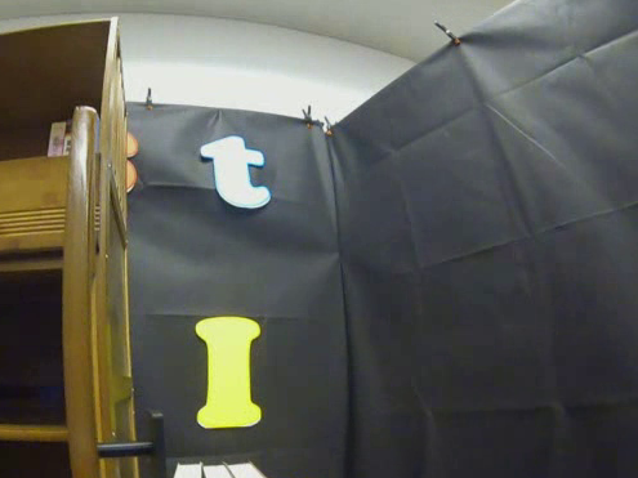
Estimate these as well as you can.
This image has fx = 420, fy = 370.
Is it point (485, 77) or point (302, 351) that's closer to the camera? point (485, 77)
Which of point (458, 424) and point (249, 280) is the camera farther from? point (249, 280)
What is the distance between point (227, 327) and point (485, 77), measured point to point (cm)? about 92.5 cm
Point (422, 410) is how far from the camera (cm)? about 82.9 cm
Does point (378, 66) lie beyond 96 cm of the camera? yes
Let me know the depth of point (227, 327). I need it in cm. about 97.8 cm
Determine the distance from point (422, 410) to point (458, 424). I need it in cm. about 10.7 cm
